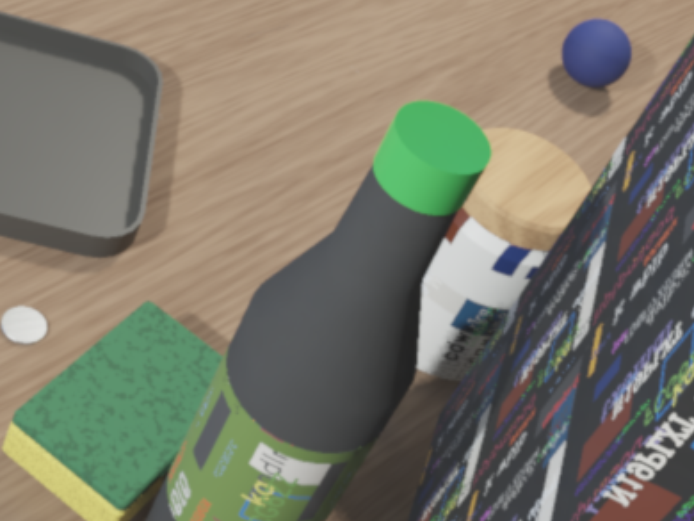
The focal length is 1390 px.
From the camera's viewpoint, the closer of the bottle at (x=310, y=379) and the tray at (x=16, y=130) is the bottle.
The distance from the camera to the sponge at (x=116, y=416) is 21.5 inches.
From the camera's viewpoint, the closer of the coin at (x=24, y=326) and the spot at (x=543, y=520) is the spot at (x=543, y=520).
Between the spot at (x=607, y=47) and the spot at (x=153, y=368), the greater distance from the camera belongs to the spot at (x=607, y=47).
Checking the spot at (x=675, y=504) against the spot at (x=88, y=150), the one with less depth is the spot at (x=675, y=504).
